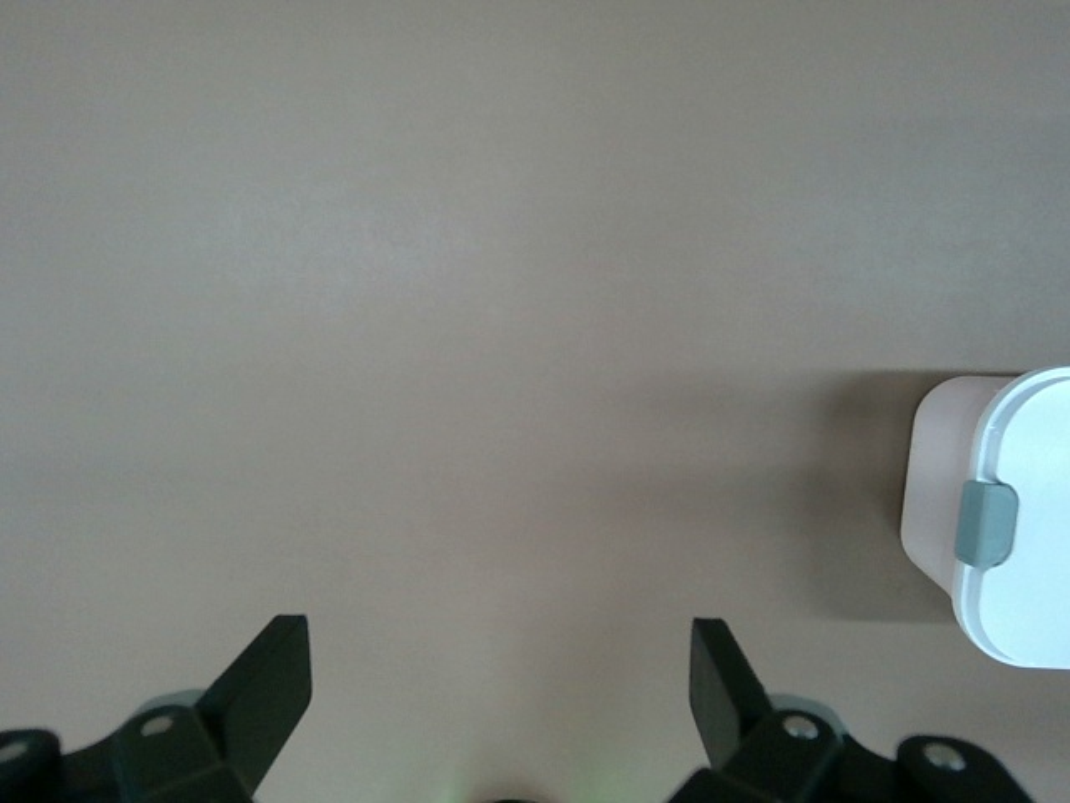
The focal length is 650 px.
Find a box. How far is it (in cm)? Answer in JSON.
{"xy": [1003, 536], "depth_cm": 47.8}
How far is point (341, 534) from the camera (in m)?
0.64
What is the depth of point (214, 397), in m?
0.62
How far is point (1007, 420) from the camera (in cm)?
47.1
